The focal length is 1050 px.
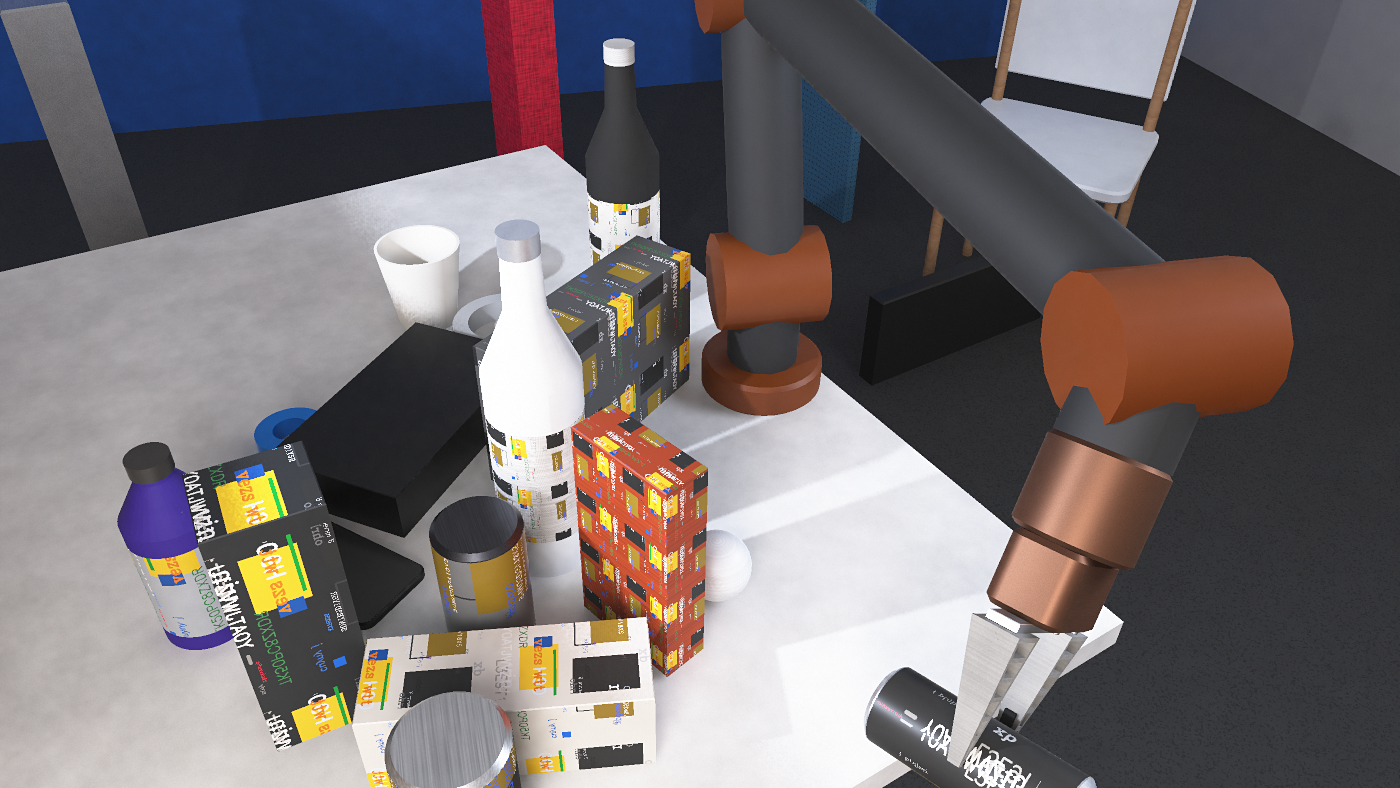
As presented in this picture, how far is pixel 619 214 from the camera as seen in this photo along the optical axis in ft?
3.531

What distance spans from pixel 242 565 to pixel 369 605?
0.207 m

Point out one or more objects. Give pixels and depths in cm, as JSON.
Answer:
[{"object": "box", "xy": [281, 588], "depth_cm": 65.4}]

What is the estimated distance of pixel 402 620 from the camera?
82.6 centimetres

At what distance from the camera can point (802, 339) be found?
108.4 cm

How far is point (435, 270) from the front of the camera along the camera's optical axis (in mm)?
1092

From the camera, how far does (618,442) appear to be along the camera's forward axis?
28.11 inches

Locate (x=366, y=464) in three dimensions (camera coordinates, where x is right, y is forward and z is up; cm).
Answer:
(-28.6, 90.1, -6.0)

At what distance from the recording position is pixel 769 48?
0.904 m

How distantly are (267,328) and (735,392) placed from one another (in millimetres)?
526

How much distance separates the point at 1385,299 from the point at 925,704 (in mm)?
2824

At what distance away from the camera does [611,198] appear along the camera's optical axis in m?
1.067

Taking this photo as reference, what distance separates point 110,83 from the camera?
11.380ft

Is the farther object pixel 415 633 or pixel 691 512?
pixel 415 633

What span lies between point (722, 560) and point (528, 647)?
171 millimetres

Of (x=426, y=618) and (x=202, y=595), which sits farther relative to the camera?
(x=426, y=618)

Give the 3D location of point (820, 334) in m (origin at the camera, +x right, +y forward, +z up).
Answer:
(0.305, 2.663, 0.151)

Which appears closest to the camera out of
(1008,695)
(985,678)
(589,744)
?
(985,678)
